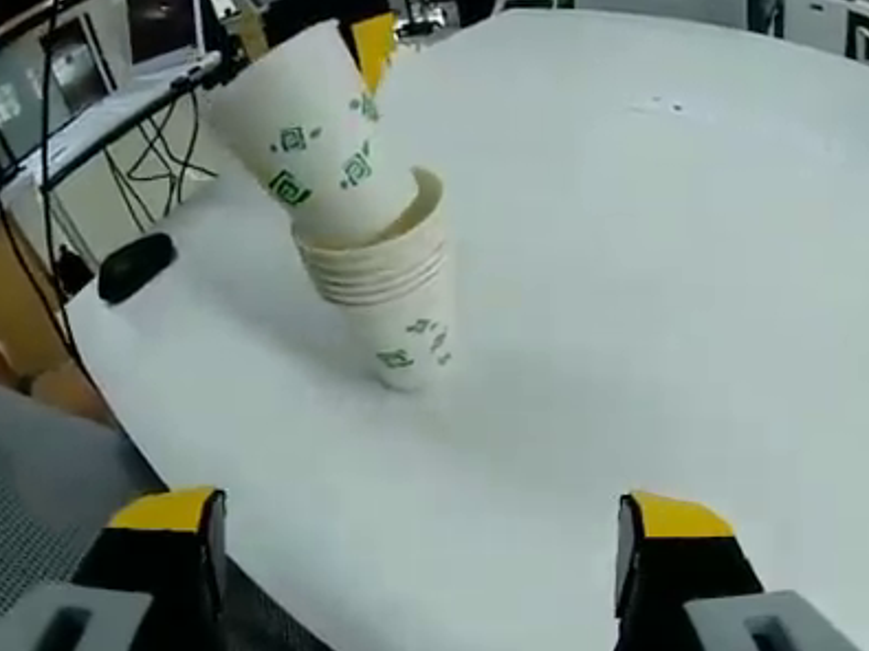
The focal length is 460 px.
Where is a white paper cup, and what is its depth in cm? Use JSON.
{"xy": [295, 115], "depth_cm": 16.3}
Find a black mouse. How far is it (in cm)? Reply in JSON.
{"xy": [139, 260], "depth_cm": 41.8}
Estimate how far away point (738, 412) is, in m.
0.201
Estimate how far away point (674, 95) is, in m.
0.507
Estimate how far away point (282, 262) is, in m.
0.389
